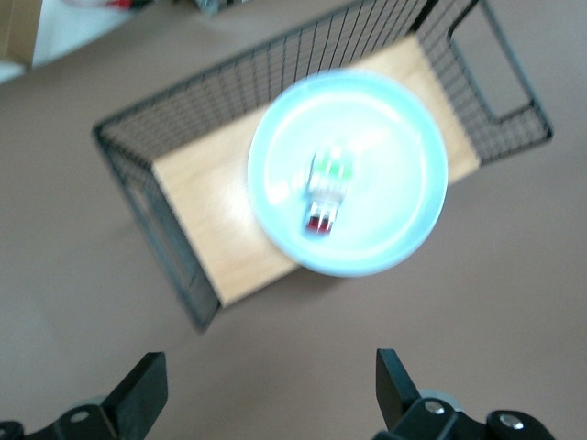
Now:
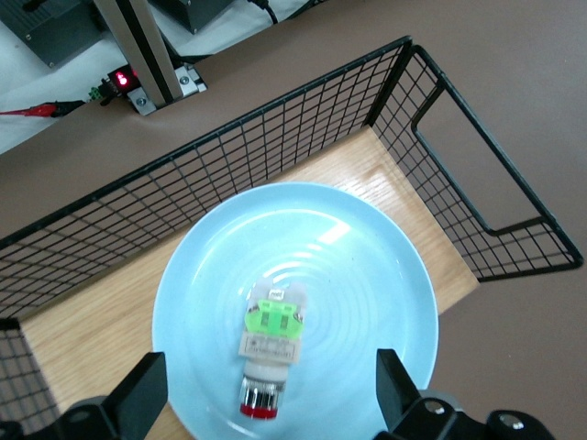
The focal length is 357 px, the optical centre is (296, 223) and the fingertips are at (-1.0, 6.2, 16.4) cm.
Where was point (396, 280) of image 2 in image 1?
[421, 154]
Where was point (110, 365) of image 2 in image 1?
[215, 194]
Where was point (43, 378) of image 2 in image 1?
[170, 200]
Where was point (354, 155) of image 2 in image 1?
[398, 57]
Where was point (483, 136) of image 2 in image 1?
[502, 39]
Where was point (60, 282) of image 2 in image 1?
[176, 138]
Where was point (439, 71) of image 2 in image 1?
out of view
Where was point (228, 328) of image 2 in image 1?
[300, 174]
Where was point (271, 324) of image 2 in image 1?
[331, 173]
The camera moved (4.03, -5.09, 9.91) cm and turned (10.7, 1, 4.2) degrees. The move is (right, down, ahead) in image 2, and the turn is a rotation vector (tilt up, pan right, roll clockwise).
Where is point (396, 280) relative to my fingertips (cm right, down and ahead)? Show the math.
In image 1: (421, 154)
Lens distortion: small
Without the rotation = (421, 154) rotated by (-10.7, -1, -4.2) degrees = (409, 213)
Parallax in y = 213 - 280 = -67 px
Pixels from centre = 213 - 223 = -10 px
Depth = (focal length · move down - pixels from centre · move ahead) / parallax = (357 · (-5.09) - (-10) · 9.91) / (-67) = (-1817.13 - (-99.1)) / (-67) = -1718.03 / (-67) = 25.6 cm
Right of the camera = (x - centre x) · depth / focal length = (396 - 296) · 25.6 / 357 = 7.2 cm
Down from the camera = (y - centre y) · depth / focal length = (280 - 223) · 25.6 / 357 = 4.1 cm
From the fingertips = (right, down, depth) - fingertips = (7.2, 4.1, 25.6) - (-1.0, 6.2, 16.4) = (8.2, -2.1, 9.2) cm
Is that point where the fingertips would close? no
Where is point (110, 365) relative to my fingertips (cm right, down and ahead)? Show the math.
In image 1: (215, 194)
Lens distortion: small
Without the rotation = (215, 194) rotated by (-10.7, -1, -4.2) degrees = (209, 267)
Parallax in x = 209 - 110 = 99 px
Pixels from centre = 209 - 296 = -87 px
Depth = (focal length · move right - pixels from centre · move ahead) / parallax = (357 · 4.03 - (-87) · 9.91) / 99 = (1438.71 - (-862.17)) / 99 = 2300.88 / 99 = 23.2 cm
Right of the camera = (x - centre x) · depth / focal length = (110 - 296) · 23.2 / 357 = -12.1 cm
Down from the camera = (y - centre y) · depth / focal length = (365 - 223) · 23.2 / 357 = 9.2 cm
From the fingertips = (right, down, depth) - fingertips = (-12.1, 9.2, 23.2) - (-1.0, 6.2, 16.4) = (-11.1, 3.0, 6.8) cm
Is that point where the fingertips would close? no
